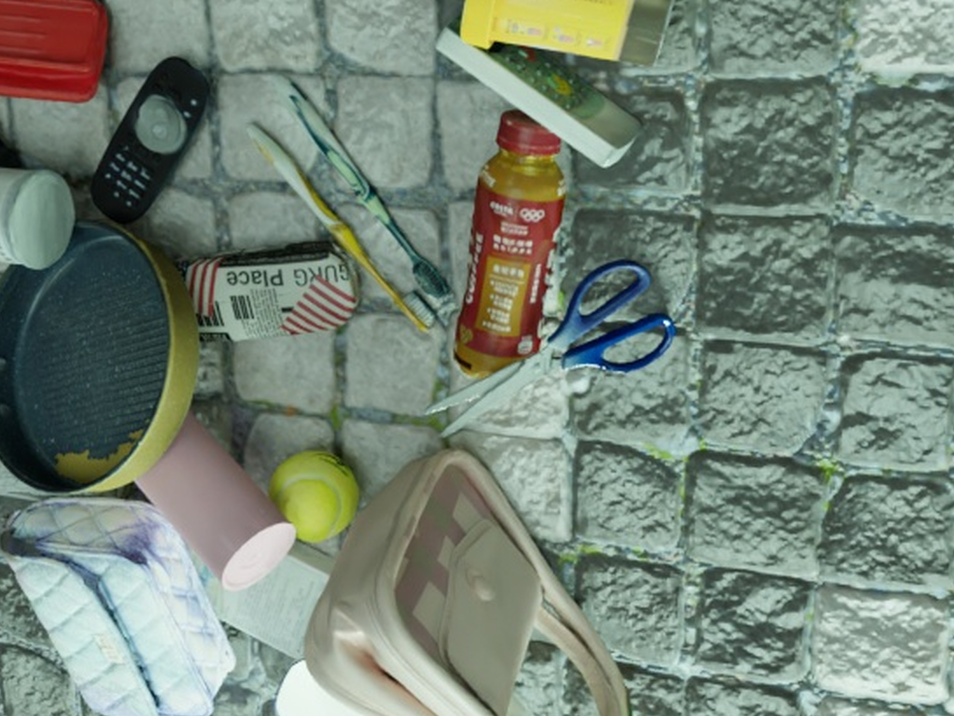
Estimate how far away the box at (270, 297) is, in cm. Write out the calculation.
Endpoints: (193, 304), (356, 282)
Actual size ≈ 11.7 cm
Apparent size = sqrt((356 - 193)^2 + (304 - 282)^2) = 164 px
Focal length ≈ 1610 px
Depth = focal length * actual size / apparent size = 1610 * 11.7 / 164 = 114.9 cm
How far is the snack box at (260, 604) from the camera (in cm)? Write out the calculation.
Endpoints: (196, 562), (333, 562)
Actual size ≈ 10.5 cm
Apparent size = 333 - 196 = 137 px
Depth = focal length * actual size / apparent size = 1610 * 10.5 / 137 = 123.4 cm
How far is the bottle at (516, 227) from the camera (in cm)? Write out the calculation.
Endpoints: (523, 111), (482, 377)
Actual size ≈ 17.5 cm
Apparent size = sqrt((523 - 482)^2 + (377 - 111)^2) = 269 px
Depth = focal length * actual size / apparent size = 1610 * 17.5 / 269 = 104.7 cm
